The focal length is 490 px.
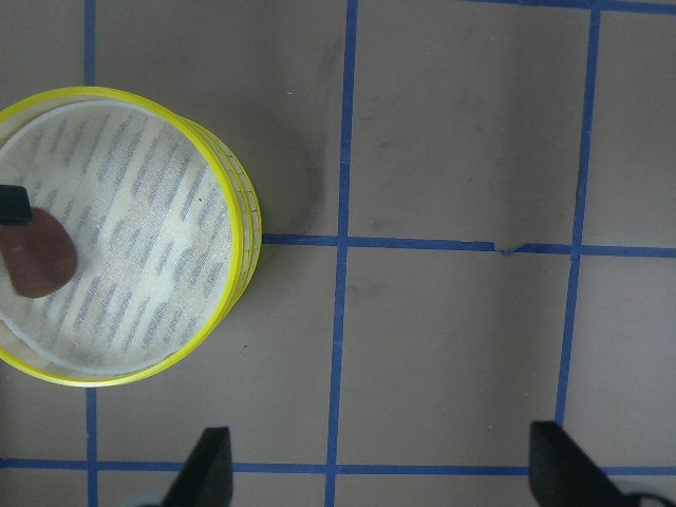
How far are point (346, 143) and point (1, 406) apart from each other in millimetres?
427

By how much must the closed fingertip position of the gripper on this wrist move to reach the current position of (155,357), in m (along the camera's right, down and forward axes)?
(-0.157, 0.023, 0.227)

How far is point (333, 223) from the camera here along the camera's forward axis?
475 mm

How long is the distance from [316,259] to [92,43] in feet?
0.938

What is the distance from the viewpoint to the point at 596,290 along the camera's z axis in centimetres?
49.3

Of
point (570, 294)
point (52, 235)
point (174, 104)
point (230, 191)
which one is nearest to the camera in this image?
point (230, 191)

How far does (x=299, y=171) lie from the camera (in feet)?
1.537

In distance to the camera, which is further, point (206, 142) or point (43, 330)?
point (43, 330)

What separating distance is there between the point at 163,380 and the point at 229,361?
69mm

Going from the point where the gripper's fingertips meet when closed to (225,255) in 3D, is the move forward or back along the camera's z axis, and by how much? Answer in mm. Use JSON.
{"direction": "forward", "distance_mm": 227}

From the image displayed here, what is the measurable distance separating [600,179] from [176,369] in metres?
0.457

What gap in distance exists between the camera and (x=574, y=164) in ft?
1.566

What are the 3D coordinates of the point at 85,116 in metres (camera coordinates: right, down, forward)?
(-0.190, -0.103, 0.365)

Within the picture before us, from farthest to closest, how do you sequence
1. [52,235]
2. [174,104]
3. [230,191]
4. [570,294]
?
[570,294] > [174,104] > [52,235] > [230,191]

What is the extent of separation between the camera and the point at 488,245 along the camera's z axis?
1.587ft

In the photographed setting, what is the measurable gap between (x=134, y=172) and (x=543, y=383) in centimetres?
43.5

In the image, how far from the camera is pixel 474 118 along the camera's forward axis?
0.469 m

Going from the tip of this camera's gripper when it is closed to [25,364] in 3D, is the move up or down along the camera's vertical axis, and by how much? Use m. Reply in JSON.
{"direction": "down", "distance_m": 0.023}

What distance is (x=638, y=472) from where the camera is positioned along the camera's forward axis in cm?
51.8

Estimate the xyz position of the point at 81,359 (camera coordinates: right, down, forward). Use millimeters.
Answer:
(-205, 83, 389)

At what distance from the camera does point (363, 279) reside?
48.3 cm

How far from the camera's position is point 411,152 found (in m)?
0.470

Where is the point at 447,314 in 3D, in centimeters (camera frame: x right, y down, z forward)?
(10.8, 5.9, 49.0)

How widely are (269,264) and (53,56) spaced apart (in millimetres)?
275

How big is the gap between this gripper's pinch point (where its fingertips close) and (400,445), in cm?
37.4

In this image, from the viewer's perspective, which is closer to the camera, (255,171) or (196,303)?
(196,303)

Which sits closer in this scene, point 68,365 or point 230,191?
point 230,191
